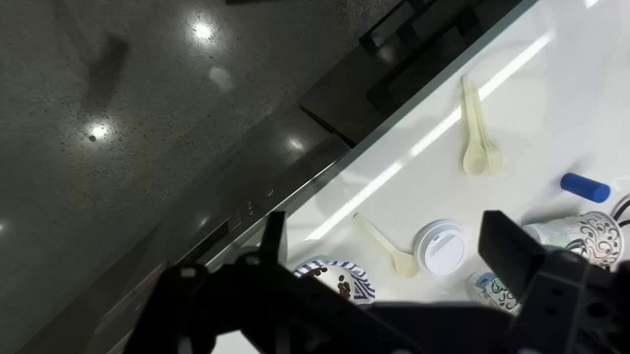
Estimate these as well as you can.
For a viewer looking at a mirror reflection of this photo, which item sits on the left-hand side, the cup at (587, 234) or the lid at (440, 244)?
the cup
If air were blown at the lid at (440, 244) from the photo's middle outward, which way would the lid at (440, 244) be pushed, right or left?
right
